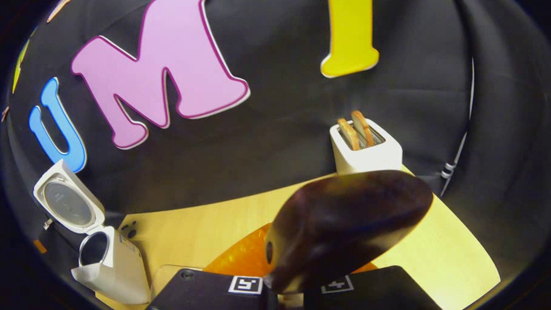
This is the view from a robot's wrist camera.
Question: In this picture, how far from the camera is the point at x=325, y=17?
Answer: 0.272 m

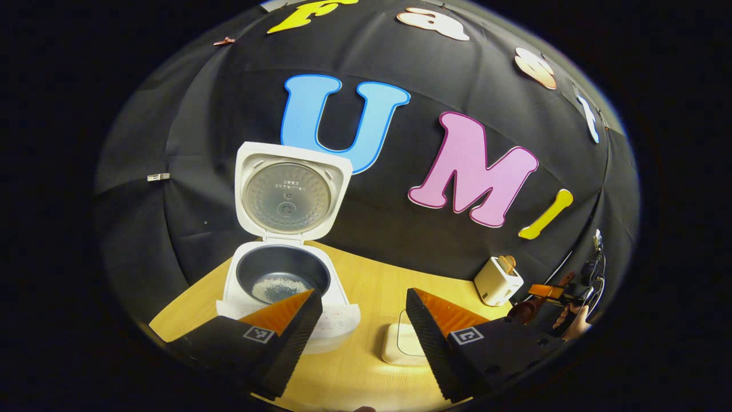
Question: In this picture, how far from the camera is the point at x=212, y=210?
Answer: 0.543 m

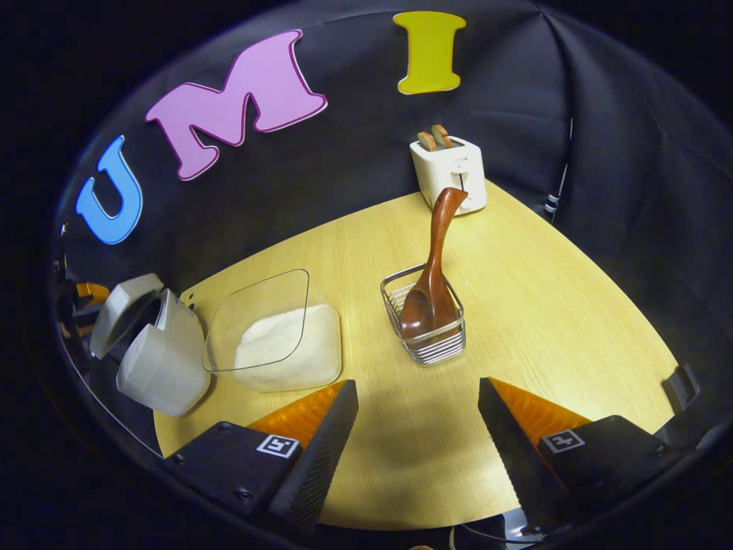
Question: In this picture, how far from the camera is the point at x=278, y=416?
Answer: 0.099 m

